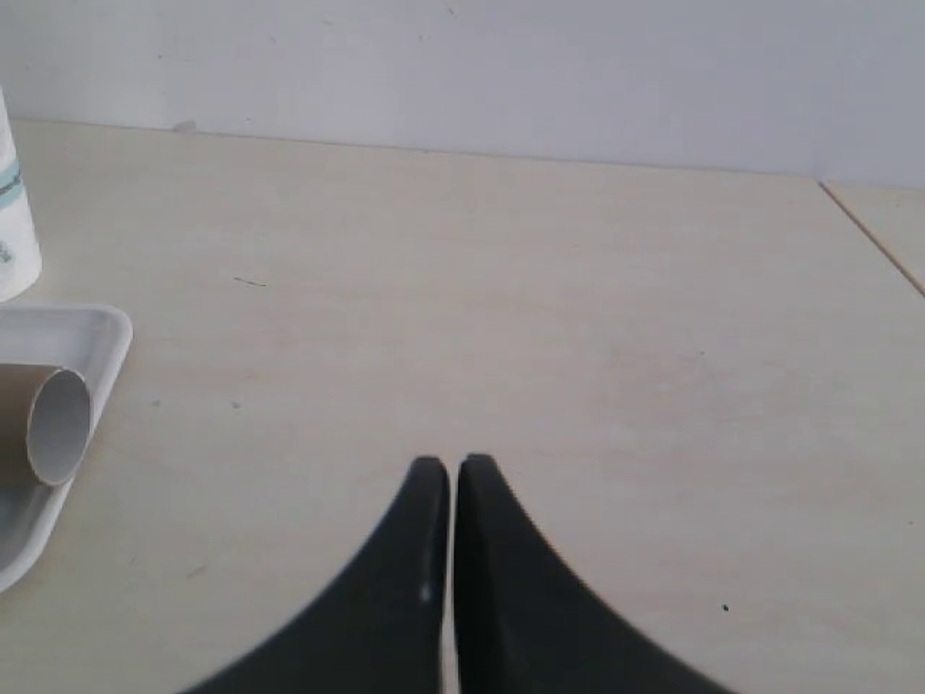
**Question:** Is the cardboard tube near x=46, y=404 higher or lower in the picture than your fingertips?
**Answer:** higher

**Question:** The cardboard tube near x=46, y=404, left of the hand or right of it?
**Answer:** left

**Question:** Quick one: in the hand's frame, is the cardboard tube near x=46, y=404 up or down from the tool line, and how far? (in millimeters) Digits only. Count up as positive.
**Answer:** -70

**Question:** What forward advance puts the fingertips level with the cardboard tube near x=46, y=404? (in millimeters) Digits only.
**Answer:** 176

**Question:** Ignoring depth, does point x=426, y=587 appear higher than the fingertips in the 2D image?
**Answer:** no

